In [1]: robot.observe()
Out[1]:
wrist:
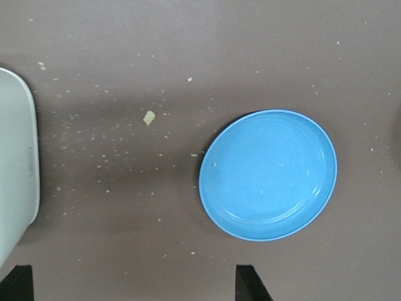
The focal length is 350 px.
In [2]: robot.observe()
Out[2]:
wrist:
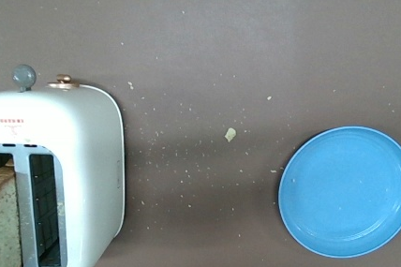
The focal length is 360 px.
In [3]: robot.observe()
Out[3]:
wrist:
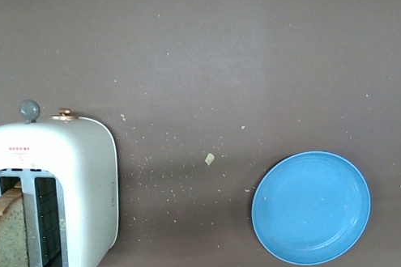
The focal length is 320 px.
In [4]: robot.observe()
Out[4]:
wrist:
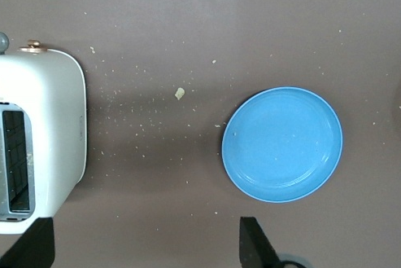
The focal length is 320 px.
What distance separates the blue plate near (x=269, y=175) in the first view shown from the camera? 503mm
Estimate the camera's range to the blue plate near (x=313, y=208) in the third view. 538mm
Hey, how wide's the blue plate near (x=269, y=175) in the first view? 199mm
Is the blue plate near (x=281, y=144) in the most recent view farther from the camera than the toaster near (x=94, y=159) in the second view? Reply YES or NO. YES
